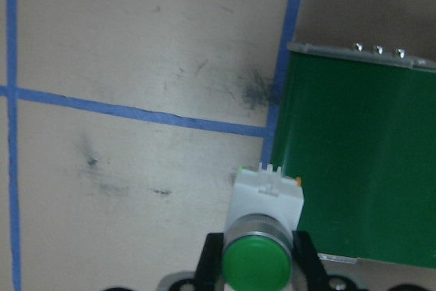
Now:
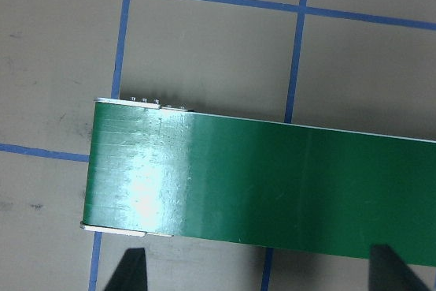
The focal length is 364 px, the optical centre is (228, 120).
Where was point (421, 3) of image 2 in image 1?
out of view
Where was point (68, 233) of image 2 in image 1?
[210, 230]
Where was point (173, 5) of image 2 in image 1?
out of view
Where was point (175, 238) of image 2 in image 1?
hidden
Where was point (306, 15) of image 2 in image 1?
out of view
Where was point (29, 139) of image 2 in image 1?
[150, 99]
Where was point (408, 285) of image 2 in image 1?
on the gripper
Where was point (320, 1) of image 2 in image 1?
out of view
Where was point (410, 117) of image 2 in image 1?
out of view
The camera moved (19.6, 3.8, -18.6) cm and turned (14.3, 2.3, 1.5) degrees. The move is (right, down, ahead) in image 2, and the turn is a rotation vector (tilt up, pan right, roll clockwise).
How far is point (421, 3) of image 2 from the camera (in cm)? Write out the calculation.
Same point in image 1: out of view, so can't triangulate
Depth ≈ 50.2 cm
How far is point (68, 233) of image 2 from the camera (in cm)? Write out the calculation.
Same point in image 1: (210, 230)
Lens distortion: small
With the camera's turn undone = (210, 230) rotated by (-14.3, -2.3, -1.5) degrees = (197, 341)
Parallax in x = 197 − 68 = 129 px
Pixels from centre = 197 − 228 = -31 px
Depth = (focal length × move right − pixels from centre × move ahead) ÷ parallax = (364 × 19.6 − (-31) × (-18.6)) ÷ 129 = (7134.4 − 576.6) ÷ 129 = 6557.8 ÷ 129 = 50.8 cm
